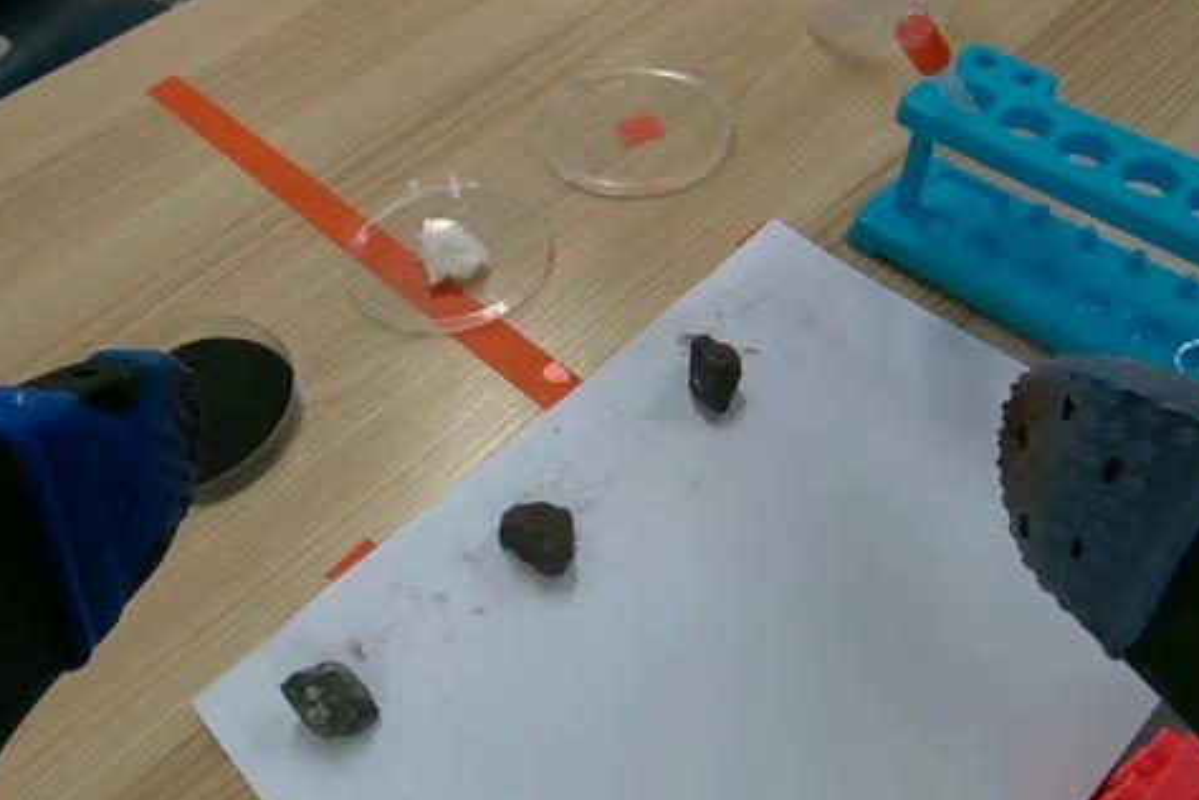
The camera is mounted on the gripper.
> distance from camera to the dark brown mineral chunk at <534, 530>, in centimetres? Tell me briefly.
Roughly 32.9cm from the viewpoint.
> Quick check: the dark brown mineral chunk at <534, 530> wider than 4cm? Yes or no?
No
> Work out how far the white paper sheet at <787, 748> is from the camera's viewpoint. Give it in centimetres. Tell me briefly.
Approximately 29.3cm.
